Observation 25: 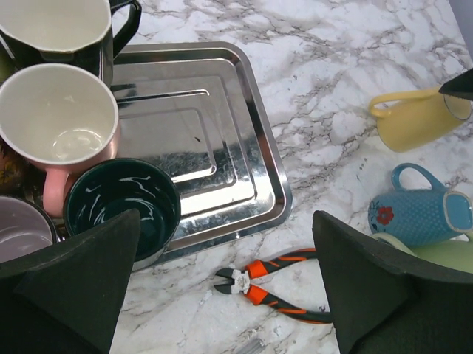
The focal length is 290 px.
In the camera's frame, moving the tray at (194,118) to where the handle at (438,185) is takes 0.31 m to the right, 0.09 m down and 0.00 m forward.
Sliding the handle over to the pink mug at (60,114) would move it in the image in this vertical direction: up.
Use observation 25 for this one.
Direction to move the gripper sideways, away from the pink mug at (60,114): right.
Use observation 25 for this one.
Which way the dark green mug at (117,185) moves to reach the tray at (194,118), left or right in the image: right.
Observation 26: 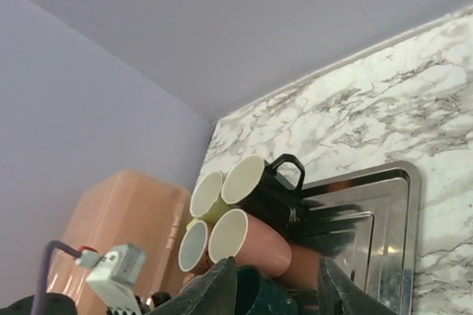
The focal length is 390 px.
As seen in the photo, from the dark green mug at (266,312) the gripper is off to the right.
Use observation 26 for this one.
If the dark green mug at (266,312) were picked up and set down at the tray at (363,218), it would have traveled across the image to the right.
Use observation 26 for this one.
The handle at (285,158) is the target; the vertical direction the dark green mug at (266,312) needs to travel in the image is up.
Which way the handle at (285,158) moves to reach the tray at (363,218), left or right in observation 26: right.
